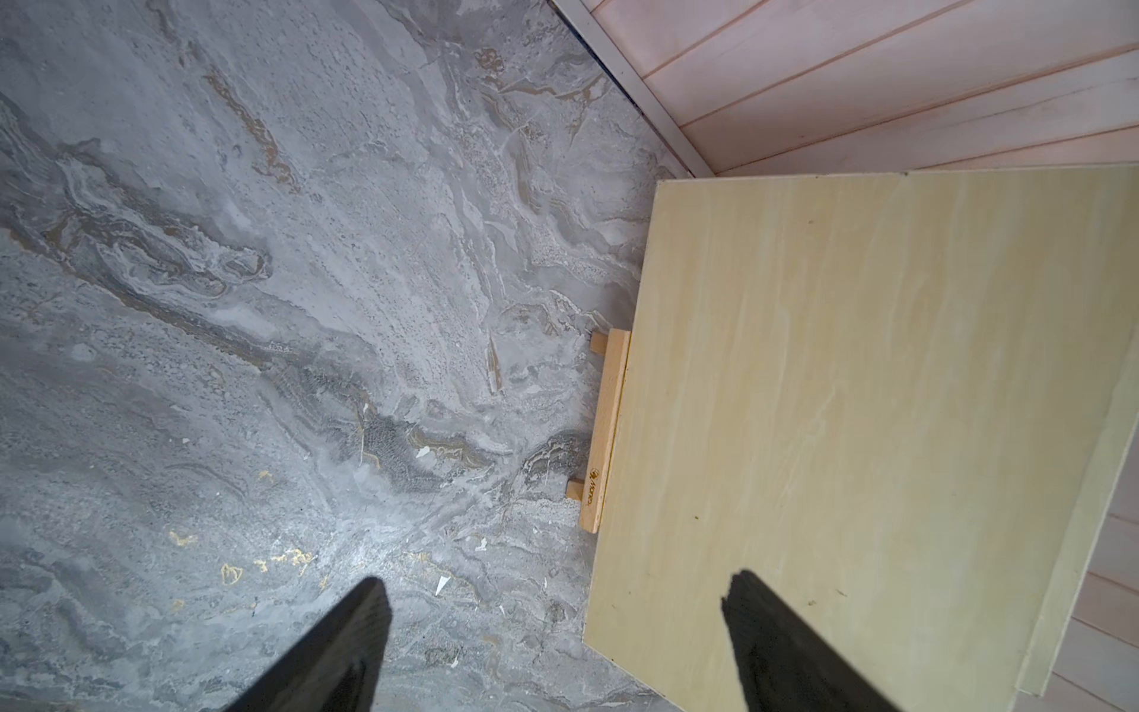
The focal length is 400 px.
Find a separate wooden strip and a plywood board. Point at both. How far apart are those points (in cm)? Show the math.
Separate wooden strip: pixel (619, 337), depth ≈ 38.3 cm
Plywood board: pixel (880, 352), depth ≈ 27.5 cm
Difference across the image ≈ 16.5 cm
Depth difference = 38.3 - 27.5 = 10.8 cm
Distance = √(difference across the image² + depth difference²) = √(16.5² + 10.8²) = 19.7 cm
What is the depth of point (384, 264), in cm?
31.1
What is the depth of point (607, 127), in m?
0.39
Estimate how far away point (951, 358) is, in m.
0.25
